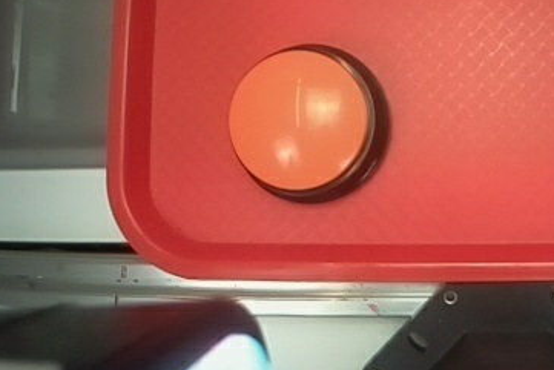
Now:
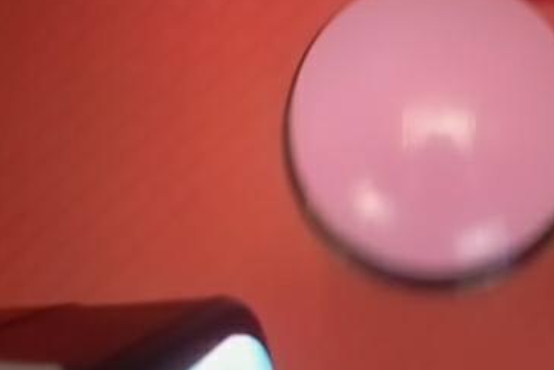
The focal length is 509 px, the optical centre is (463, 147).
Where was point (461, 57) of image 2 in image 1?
out of view
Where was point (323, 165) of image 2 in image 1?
out of view
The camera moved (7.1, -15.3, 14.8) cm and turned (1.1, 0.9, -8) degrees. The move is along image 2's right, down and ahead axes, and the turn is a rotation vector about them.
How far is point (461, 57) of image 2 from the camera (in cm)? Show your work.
Match in image 1: out of view, so can't triangulate
Depth ~ 12.1 cm
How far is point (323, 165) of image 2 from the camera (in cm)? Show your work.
Match in image 1: out of view, so can't triangulate
Depth ~ 11.7 cm
